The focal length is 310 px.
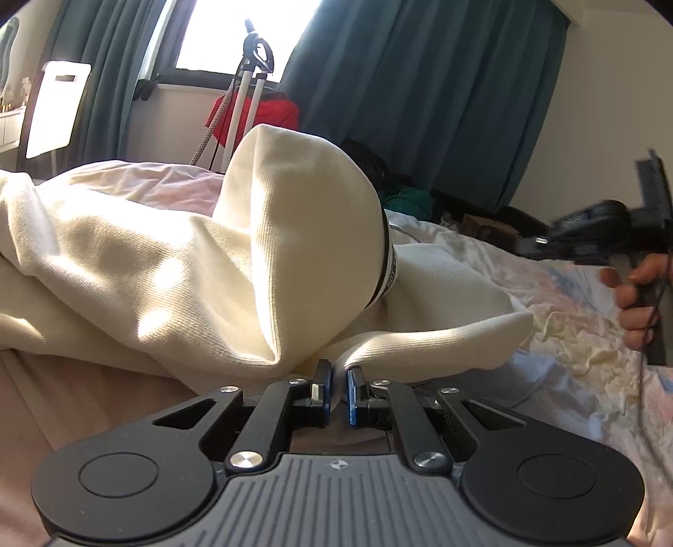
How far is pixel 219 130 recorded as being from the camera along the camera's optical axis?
1076mm

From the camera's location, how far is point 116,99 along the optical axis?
1.041 meters

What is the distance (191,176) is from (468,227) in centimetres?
136.7

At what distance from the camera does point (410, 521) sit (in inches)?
1.64

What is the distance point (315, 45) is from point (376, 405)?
163.3 cm

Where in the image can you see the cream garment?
(177,261)

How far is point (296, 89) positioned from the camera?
126.4 centimetres

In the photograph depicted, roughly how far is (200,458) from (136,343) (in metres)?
0.113

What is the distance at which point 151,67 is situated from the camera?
3.698 ft

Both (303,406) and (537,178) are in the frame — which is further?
(537,178)

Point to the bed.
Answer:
[568,337]

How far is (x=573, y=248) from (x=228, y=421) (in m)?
0.311

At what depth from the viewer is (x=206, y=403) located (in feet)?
0.270

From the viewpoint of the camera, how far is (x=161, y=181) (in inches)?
16.39

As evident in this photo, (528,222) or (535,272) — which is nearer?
(535,272)

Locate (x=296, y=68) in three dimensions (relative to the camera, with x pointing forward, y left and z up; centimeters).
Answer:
(121.2, 20.0, 106.5)

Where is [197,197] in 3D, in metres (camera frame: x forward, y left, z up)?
(0.428, 0.215, 0.143)

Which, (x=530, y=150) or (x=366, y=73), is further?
(x=530, y=150)

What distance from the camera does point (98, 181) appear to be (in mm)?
350
